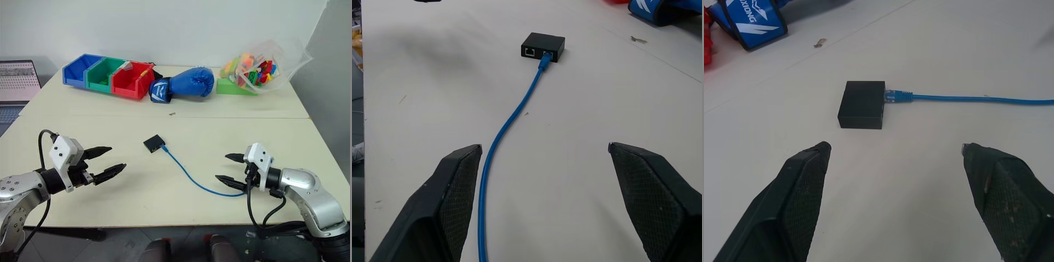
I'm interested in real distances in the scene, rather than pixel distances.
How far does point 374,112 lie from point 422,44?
6.17 inches

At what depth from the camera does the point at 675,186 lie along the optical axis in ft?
0.207

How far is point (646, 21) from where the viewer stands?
400 millimetres

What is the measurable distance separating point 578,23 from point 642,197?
0.395 m

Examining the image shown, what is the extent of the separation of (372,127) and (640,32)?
0.423 m

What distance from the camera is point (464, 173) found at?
0.254ft

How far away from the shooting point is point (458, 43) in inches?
13.52

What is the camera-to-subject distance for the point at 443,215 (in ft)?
0.195

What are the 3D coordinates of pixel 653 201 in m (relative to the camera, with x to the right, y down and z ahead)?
(0.041, 0.023, 0.068)

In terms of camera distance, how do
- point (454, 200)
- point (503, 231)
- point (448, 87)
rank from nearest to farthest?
point (454, 200)
point (503, 231)
point (448, 87)

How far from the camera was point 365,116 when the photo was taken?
0.231 meters

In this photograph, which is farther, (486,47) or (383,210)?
(486,47)

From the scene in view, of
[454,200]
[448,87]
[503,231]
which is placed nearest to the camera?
[454,200]

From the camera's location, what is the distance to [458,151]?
0.090 m

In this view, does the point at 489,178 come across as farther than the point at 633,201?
Yes

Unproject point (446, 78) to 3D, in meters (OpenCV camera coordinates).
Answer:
(-0.100, -0.068, 0.279)

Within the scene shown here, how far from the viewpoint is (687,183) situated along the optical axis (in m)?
0.064

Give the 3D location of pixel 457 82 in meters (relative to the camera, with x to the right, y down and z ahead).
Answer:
(-0.084, -0.061, 0.272)

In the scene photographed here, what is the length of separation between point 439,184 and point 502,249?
3.89 inches

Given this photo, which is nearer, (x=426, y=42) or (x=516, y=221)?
(x=516, y=221)

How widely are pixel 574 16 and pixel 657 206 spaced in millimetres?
439

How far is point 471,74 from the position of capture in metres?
0.284
